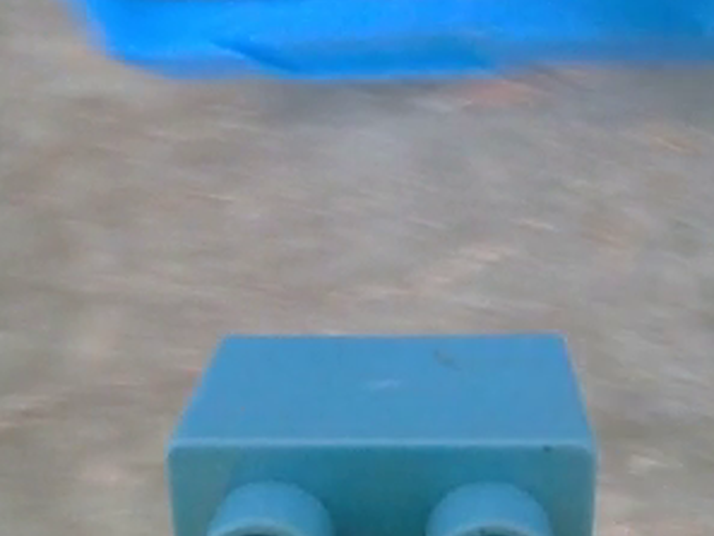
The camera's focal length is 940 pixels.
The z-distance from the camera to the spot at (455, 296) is 11.3 in.
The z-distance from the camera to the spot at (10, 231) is 13.8 in.
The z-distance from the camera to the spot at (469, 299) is 11.2 in.
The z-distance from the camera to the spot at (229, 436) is 2.7 in.
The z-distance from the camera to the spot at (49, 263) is 13.5 in.
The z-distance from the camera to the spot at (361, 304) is 11.7 in.
